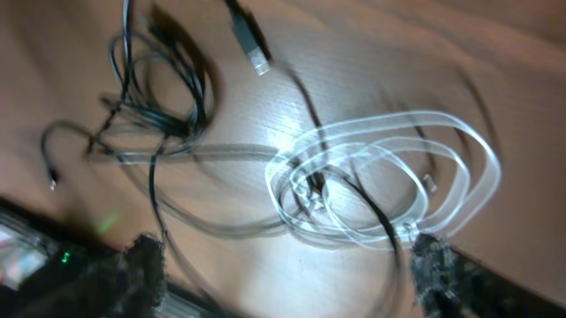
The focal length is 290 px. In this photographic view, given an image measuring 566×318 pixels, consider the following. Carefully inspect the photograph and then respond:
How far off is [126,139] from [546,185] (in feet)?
1.241

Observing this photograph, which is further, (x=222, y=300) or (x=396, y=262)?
(x=222, y=300)

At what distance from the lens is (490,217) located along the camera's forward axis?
21.7 cm

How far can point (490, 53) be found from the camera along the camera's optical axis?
17.1cm

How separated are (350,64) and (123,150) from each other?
271 millimetres

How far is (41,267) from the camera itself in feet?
1.506

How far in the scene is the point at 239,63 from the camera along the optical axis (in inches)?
9.08

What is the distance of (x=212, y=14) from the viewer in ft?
0.721

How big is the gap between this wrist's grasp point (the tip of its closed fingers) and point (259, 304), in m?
0.326

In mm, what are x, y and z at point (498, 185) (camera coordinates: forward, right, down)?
(204, 156, 20)

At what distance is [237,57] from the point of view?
22.9cm

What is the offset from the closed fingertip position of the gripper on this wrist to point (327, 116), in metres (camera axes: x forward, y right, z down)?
(0.130, 0.037, -0.067)

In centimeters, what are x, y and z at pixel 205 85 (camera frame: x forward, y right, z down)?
(25.1, -6.5, -6.3)

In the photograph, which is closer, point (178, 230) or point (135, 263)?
point (135, 263)

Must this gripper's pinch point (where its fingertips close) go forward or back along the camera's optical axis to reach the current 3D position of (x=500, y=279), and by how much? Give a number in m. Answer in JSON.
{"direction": "back", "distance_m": 0.032}

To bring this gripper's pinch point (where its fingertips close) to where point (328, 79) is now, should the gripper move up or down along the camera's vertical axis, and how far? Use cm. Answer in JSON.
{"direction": "up", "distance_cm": 9.2}

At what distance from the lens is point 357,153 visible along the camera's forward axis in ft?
0.756

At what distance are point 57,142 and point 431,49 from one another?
17.09 inches

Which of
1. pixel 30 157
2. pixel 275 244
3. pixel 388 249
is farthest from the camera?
pixel 30 157

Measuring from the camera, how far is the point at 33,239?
47.0cm

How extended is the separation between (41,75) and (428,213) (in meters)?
0.425

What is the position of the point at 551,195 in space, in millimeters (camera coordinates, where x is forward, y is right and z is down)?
(195, 185, 26)

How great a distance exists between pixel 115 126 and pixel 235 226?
0.571 feet

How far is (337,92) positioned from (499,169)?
0.410 feet

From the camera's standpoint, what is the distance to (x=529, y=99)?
174 millimetres

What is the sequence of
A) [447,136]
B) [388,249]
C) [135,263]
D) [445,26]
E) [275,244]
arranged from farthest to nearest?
[275,244] > [388,249] > [447,136] > [445,26] > [135,263]
